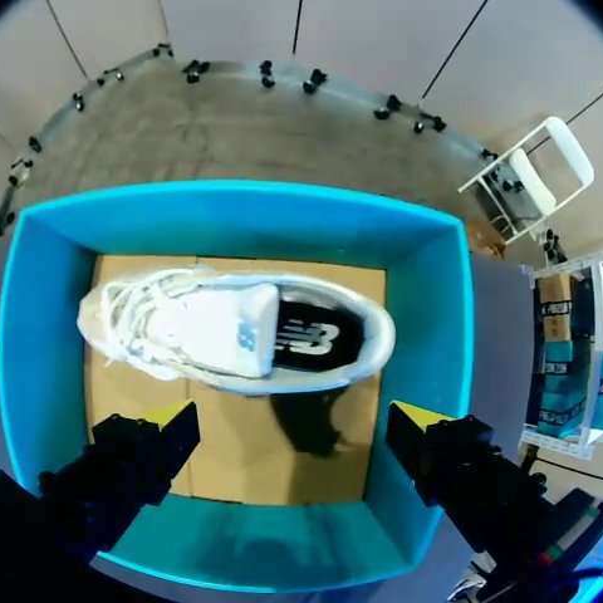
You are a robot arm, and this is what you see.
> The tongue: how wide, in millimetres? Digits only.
57
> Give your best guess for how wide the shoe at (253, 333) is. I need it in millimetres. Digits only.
81
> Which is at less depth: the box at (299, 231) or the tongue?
tongue
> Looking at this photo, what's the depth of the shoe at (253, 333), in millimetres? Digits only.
168
